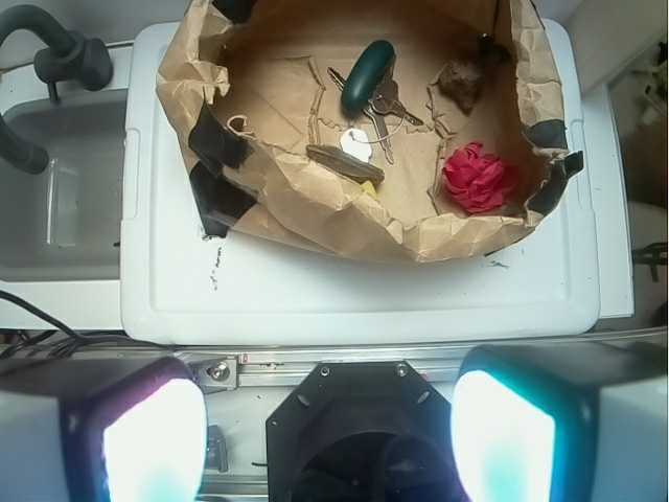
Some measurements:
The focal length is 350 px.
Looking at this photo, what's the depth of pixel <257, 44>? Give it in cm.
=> 30.2 centimeters
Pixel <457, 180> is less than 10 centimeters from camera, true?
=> No
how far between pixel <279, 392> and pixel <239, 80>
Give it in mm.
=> 278 millimeters
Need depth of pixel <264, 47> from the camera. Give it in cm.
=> 30.4 centimeters
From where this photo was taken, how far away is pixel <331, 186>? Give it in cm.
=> 19.4 centimeters
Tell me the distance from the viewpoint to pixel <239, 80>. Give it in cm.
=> 30.4 centimeters
